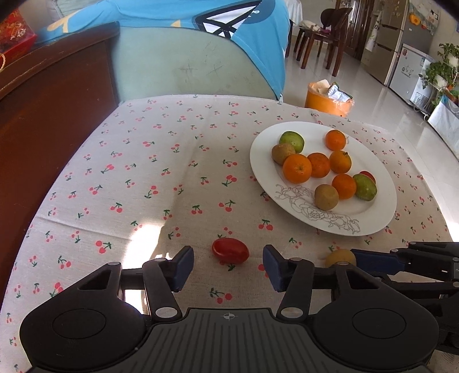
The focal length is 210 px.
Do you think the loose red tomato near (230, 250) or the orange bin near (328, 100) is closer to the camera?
loose red tomato

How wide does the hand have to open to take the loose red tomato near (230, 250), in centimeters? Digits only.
2.2

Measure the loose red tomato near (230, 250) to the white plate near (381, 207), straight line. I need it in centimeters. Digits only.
19.2

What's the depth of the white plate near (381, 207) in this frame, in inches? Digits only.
8.4

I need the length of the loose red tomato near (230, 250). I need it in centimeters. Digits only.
3.1

